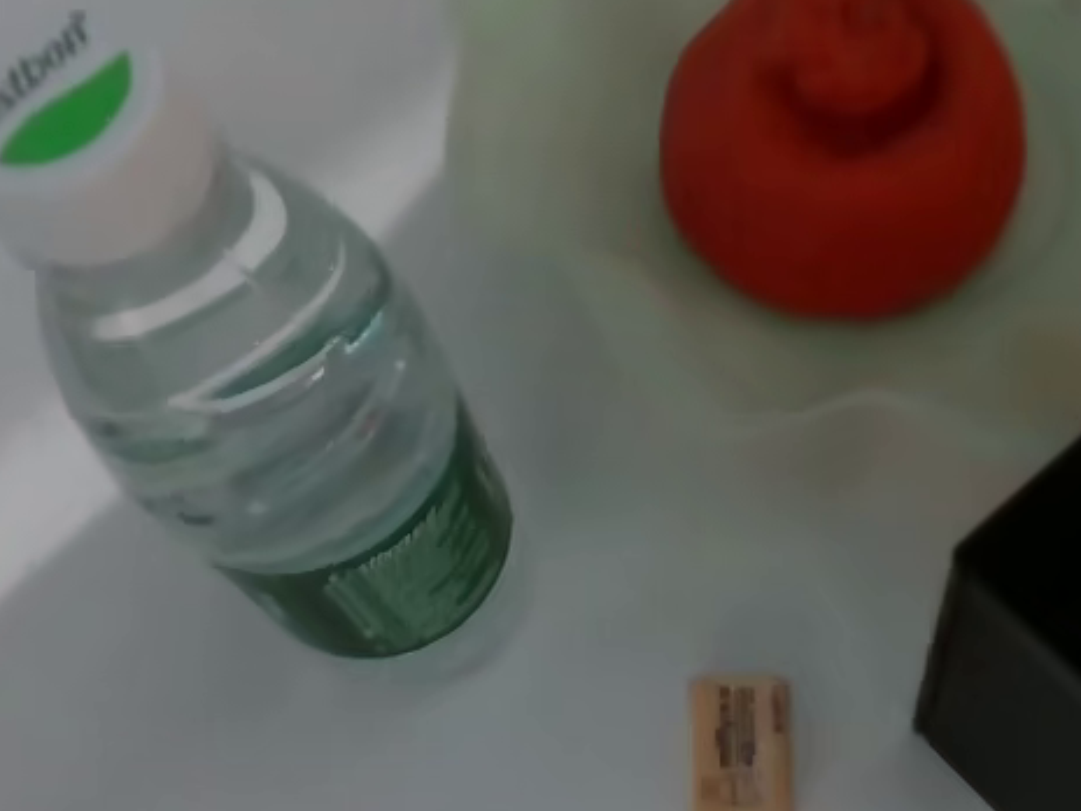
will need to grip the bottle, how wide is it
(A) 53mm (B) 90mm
(A) 53mm
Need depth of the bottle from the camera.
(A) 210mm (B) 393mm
(A) 210mm
